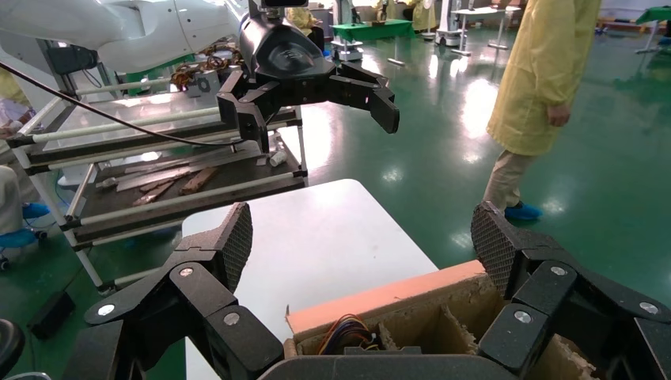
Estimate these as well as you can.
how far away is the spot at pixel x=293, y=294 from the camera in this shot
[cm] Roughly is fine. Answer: The camera is 80 cm from the spot at pixel x=293, y=294.
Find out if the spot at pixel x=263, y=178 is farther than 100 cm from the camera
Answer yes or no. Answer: yes
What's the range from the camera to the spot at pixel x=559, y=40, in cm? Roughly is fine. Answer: Around 117 cm.
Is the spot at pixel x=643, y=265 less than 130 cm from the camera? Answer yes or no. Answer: no
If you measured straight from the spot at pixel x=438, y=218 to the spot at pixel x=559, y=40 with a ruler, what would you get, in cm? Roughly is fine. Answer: approx 118 cm
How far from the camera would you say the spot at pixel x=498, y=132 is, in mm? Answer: The camera is 1555 mm from the spot at pixel x=498, y=132.
